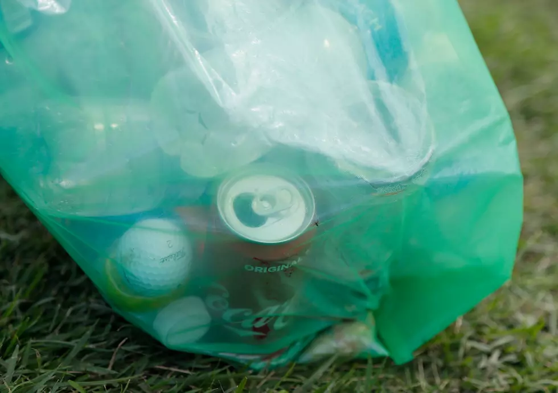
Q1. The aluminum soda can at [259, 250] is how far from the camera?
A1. The image puts the aluminum soda can at [259, 250] at a depth of 44.2 cm.

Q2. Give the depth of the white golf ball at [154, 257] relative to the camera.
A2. The z-distance from the camera to the white golf ball at [154, 257] is 44.7 cm.

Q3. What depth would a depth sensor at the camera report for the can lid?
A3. The distance from the camera to the can lid is 44.6 cm.

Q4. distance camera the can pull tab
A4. As far as I can tell, the can pull tab is 44.7 cm from the camera.

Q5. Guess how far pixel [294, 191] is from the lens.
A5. The camera depth at pixel [294, 191] is 44.9 cm.

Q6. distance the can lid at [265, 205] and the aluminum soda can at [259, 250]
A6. The vector from the can lid at [265, 205] to the aluminum soda can at [259, 250] has a length of 2.5 cm.

